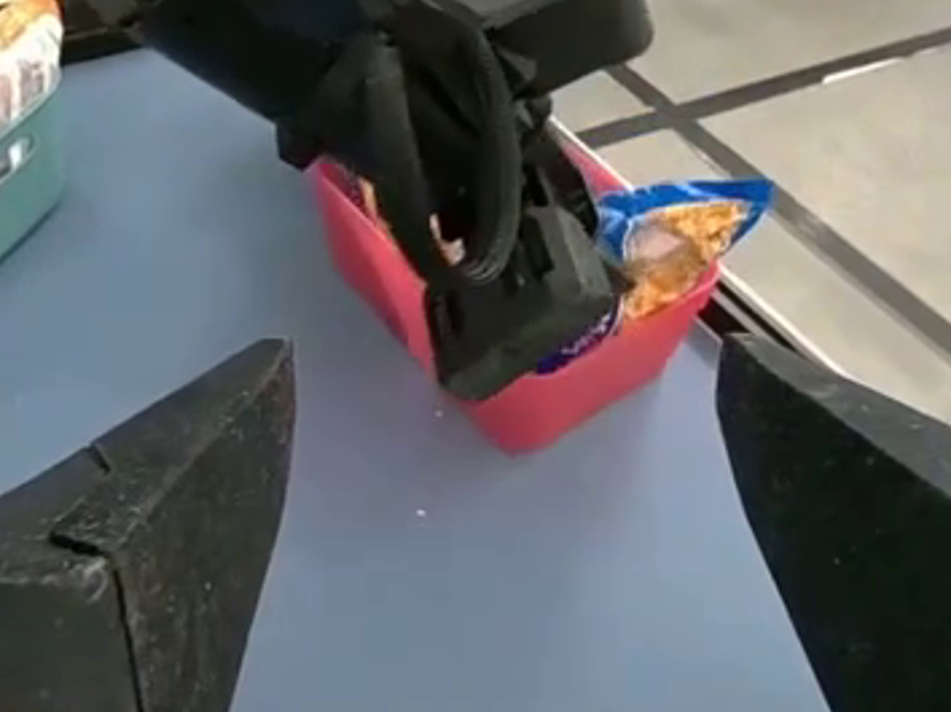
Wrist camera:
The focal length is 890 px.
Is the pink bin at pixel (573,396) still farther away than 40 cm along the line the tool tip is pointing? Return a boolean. false
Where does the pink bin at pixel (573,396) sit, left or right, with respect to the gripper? right
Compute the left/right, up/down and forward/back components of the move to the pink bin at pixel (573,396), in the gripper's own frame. 4.4 cm to the right, 14.4 cm down, 24.2 cm forward
